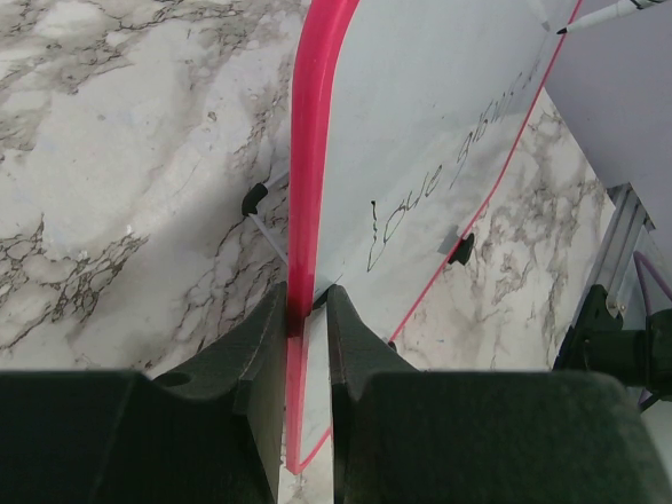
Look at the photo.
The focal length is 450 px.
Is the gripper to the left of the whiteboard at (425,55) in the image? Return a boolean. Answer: True
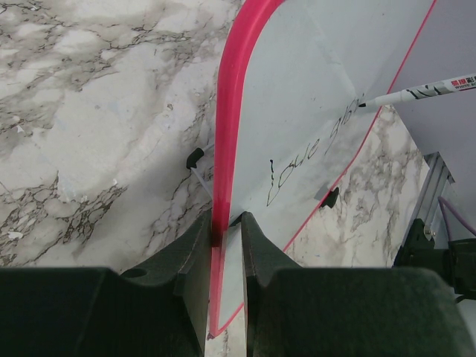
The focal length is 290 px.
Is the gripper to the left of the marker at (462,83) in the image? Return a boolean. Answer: True
